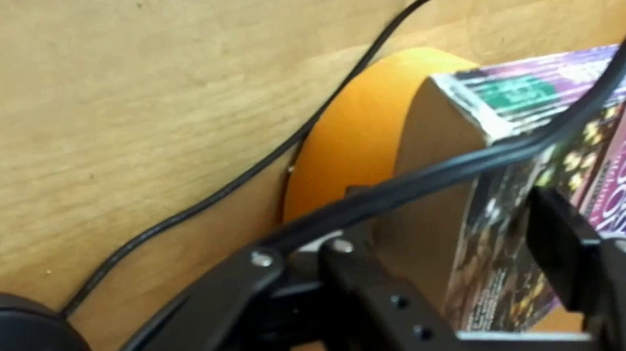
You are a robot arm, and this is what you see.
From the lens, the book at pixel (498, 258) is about 0.156 metres away.
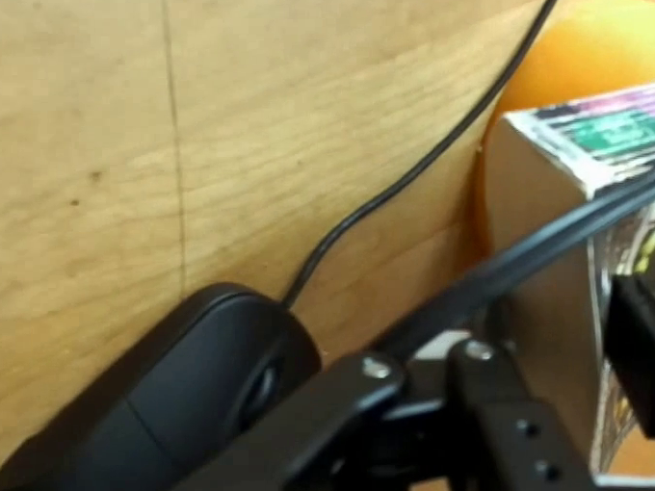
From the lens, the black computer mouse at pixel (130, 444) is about 0.179 metres away.
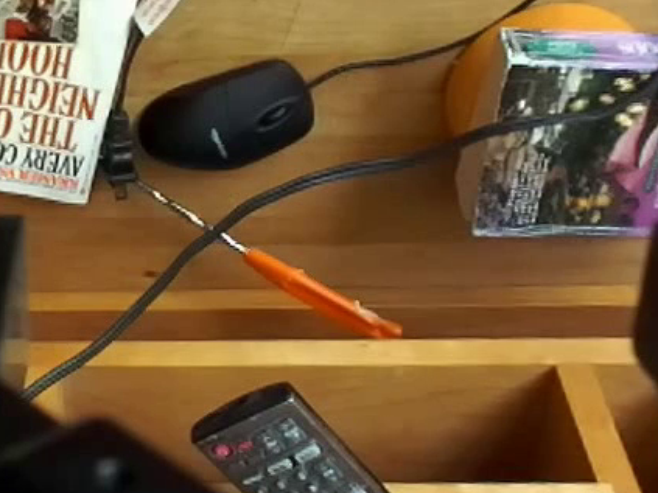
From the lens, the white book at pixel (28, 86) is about 0.639 metres away.
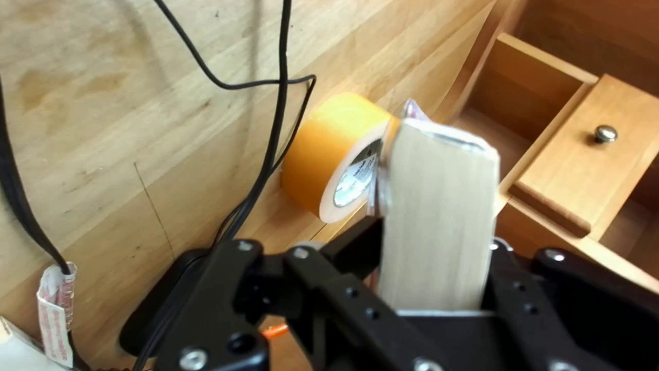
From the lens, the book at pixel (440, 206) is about 0.131 metres away.
